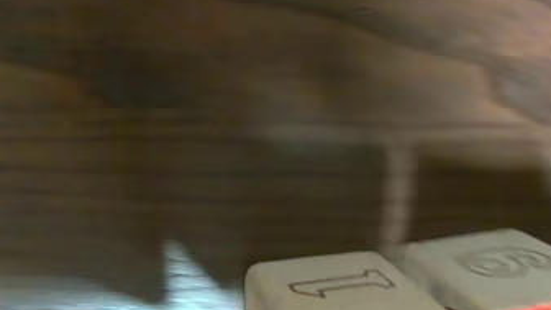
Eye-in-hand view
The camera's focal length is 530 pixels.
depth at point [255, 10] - 97 mm
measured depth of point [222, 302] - 108 mm
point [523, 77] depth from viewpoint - 118 mm
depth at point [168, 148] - 98 mm
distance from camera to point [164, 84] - 95 mm
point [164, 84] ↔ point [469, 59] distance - 61 mm
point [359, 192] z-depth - 112 mm
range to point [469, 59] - 113 mm
